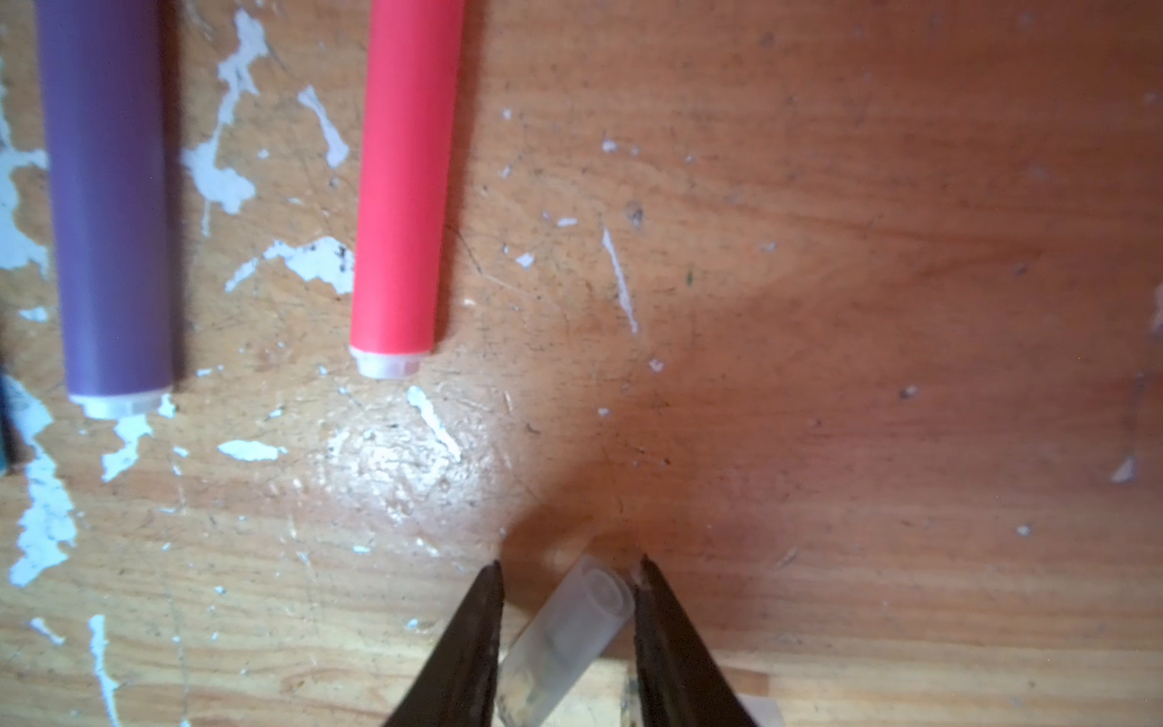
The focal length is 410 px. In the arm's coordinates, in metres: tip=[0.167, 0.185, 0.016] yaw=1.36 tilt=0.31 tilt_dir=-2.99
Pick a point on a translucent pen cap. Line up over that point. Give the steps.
Translucent pen cap: at (567, 634)
Where the gripper would land: (563, 584)
Error right in the picture ≈ 0.001 m
Error up in the picture ≈ -0.007 m
Picture right, in the arm's axes = (cos(yaw), sin(yaw)) = (cos(1.36), sin(1.36)) = (0.209, 0.978)
Picture up, in the arm's axes = (-sin(yaw), cos(yaw)) = (-0.978, 0.209)
Move = error right × picture right + error up × picture up = 0.001 × (0.209, 0.978) + (-0.007) × (-0.978, 0.209) = (0.007, 0.000) m
New position = tip + move = (0.167, 0.185) + (0.007, 0.000) = (0.174, 0.185) m
Length of the move = √(0.007² + 0.000²) = 0.007 m
Lined up before the move (within 0.02 m)? 0.007 < 0.02, so yes
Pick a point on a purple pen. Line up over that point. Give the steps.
Purple pen: at (107, 207)
Where the gripper would land: (563, 584)
Error right in the picture ≈ -0.087 m
Error up in the picture ≈ 0.078 m
Picture right, in the arm's axes = (cos(yaw), sin(yaw)) = (cos(1.36), sin(1.36)) = (0.209, 0.978)
Picture up, in the arm's axes = (-sin(yaw), cos(yaw)) = (-0.978, 0.209)
Move = error right × picture right + error up × picture up = -0.087 × (0.209, 0.978) + 0.078 × (-0.978, 0.209) = (-0.094, -0.069) m
New position = tip + move = (0.167, 0.185) + (-0.094, -0.069) = (0.073, 0.116) m
Length of the move = √((-0.094)² + (-0.069)²) = 0.117 m
Lined up before the move (within 0.02 m)? 0.117 ≥ 0.02, so no
